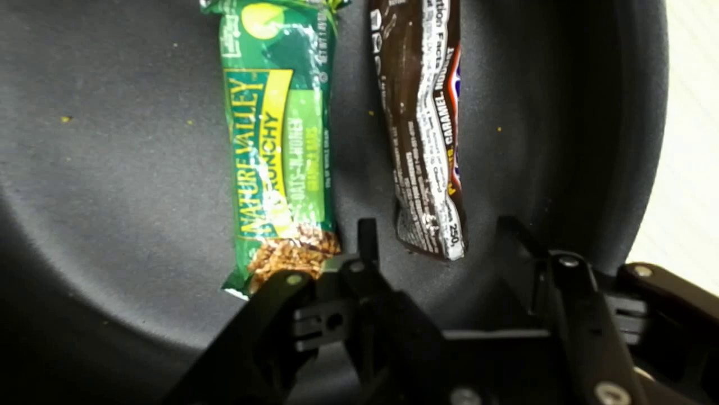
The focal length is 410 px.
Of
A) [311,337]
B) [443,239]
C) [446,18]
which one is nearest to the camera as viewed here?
[311,337]

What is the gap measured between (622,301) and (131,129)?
187 millimetres

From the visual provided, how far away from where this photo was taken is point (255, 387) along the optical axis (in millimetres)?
79

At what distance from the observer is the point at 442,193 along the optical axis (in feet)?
0.526

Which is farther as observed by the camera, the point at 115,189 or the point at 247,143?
the point at 115,189

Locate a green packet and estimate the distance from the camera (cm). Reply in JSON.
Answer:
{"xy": [280, 146], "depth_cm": 15.6}

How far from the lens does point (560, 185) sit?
174 millimetres

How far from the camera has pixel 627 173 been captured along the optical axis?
14.4 cm

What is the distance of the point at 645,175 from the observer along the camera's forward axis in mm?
141

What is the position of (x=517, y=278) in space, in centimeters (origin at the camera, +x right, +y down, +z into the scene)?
(5.3, 2.8, 14.0)

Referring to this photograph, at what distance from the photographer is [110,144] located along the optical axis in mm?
173

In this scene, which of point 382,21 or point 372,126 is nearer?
point 382,21

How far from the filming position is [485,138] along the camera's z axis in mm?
188

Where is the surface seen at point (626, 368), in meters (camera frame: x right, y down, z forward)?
(0.048, 0.031, 0.074)

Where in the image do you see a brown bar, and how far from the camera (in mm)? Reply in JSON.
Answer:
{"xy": [422, 140], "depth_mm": 153}

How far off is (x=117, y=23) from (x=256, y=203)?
8.8 centimetres

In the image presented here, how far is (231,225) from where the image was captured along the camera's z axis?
0.189m

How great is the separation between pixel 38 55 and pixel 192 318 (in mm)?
129

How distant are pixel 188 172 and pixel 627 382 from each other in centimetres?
16.9
